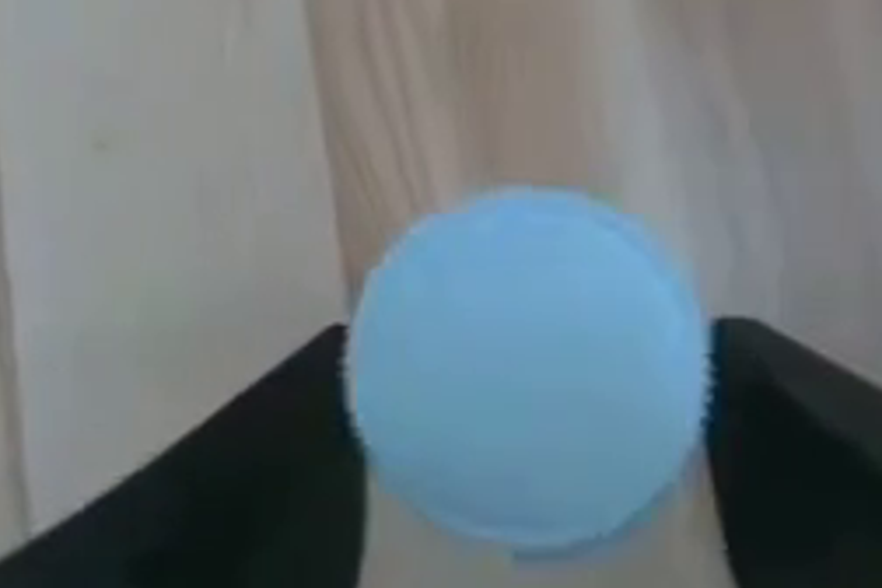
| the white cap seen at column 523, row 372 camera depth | 3.2 inches |
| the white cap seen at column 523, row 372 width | 1.0 inches |
